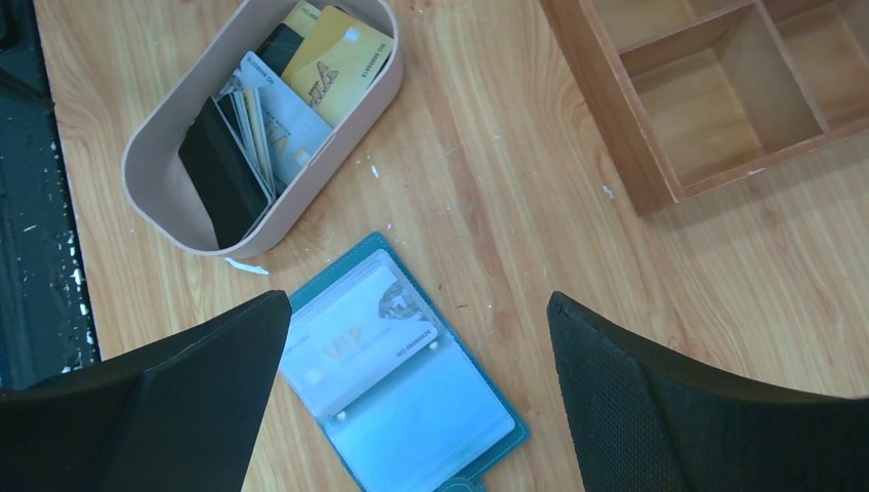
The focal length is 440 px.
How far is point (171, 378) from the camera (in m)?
0.085
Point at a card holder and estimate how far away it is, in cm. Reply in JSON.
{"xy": [420, 424], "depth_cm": 26.3}
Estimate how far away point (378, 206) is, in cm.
29.2
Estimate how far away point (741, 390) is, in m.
0.069
